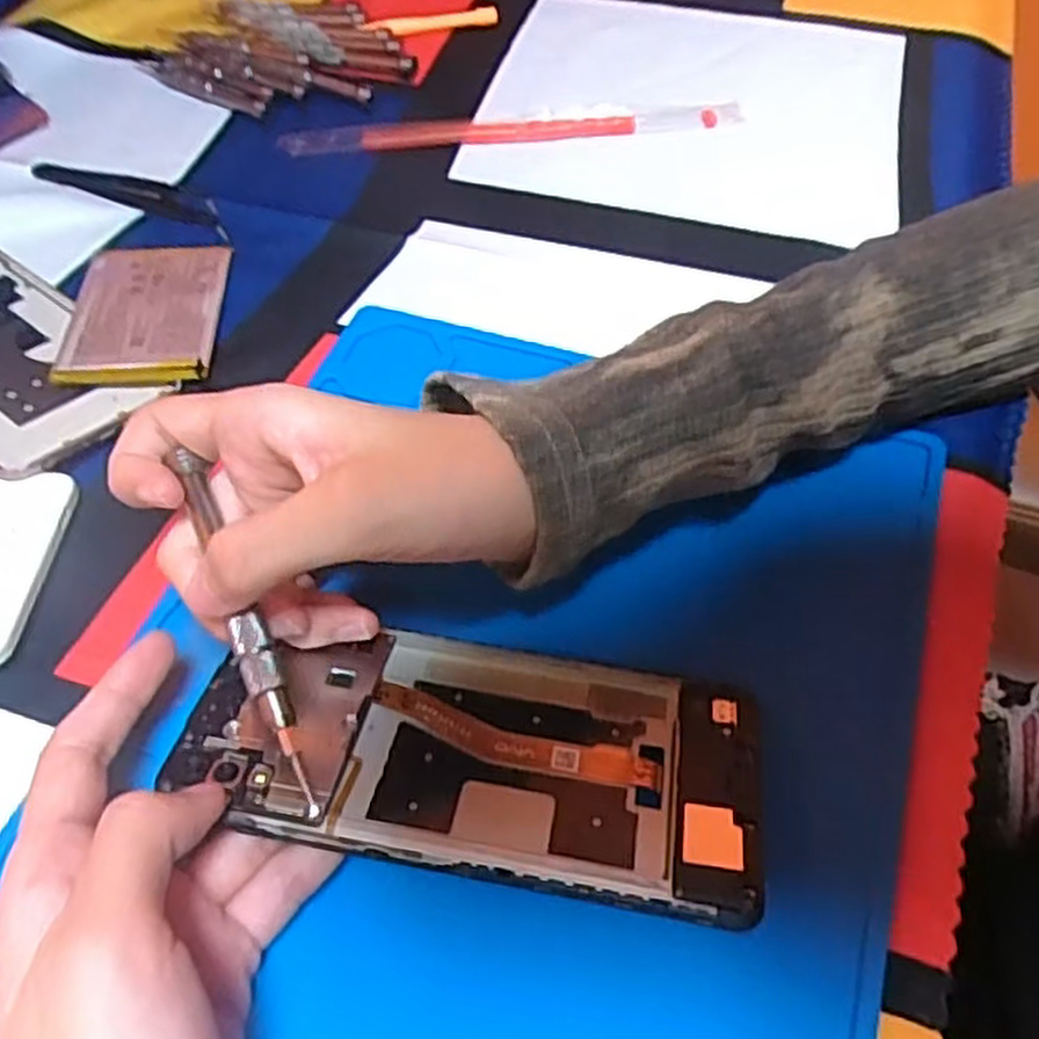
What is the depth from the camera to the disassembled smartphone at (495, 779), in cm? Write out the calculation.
Edge pixels: (197, 703), (762, 814)
Real span across the line of sight ~ 15.3 cm
Apparent span = sqrt((762 - 197)**2 + (814 - 703)**2) = 576 px
Focal length ~ 890 px
Distance from the camera = focal length * real span / apparent span = 890 * 15.3 / 576 = 23.6 cm
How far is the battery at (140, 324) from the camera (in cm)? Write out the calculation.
Edge pixels: (51, 380), (230, 249)
Real span across the line of sight ~ 9.0 cm
Apparent span = sqrt((230 - 51)**2 + (380 - 249)**2) = 222 px
Distance from the camera = focal length * real span / apparent span = 890 * 9.0 / 222 = 36.1 cm
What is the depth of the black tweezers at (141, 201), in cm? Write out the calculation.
Edge pixels: (33, 166), (227, 232)
Real span across the line of sight ~ 9.5 cm
Apparent span = sqrt((227 - 33)**2 + (232 - 166)**2) = 205 px
Distance from the camera = focal length * real span / apparent span = 890 * 9.5 / 205 = 41.2 cm
